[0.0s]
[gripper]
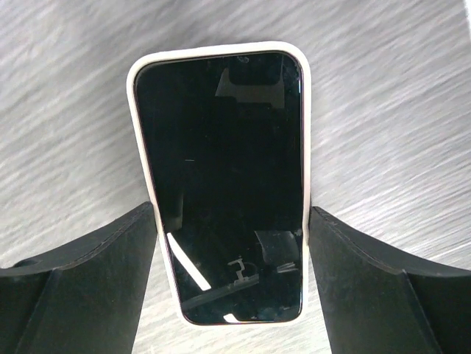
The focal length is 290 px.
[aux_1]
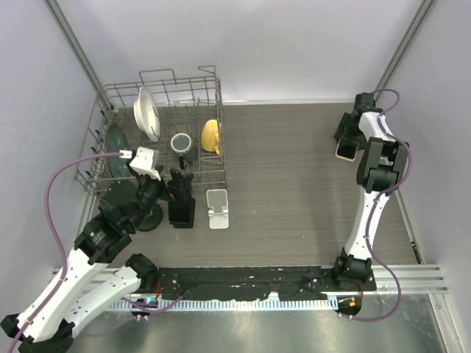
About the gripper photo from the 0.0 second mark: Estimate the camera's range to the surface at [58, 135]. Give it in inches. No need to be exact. 5 in
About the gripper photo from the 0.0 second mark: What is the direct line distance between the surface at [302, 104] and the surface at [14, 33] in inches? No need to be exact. 5 in
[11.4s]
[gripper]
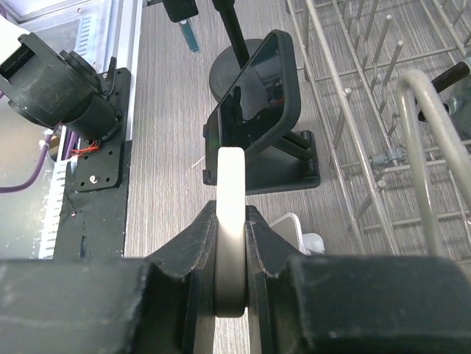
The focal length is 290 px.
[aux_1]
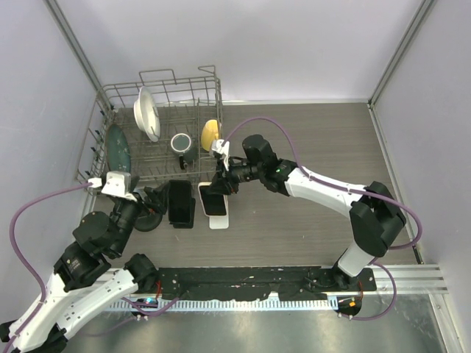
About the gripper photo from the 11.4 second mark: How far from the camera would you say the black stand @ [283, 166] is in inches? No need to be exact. 13 in
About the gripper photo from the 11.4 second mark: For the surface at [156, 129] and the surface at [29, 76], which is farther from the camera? the surface at [156, 129]
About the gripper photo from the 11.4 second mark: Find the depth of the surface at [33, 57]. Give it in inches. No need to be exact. 12 in
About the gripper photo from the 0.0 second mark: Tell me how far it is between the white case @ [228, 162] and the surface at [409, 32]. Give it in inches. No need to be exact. 4 in
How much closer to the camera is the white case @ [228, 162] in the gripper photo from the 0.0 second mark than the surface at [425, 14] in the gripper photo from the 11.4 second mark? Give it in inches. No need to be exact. 9 in
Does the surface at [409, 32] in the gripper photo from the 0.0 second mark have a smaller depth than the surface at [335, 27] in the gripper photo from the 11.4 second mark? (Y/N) Y
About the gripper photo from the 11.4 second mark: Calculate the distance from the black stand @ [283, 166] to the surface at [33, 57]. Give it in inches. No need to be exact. 11 in
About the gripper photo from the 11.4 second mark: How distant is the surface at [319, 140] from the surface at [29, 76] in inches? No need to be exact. 13 in
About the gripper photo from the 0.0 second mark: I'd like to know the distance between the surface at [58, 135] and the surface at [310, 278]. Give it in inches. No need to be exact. 6 in
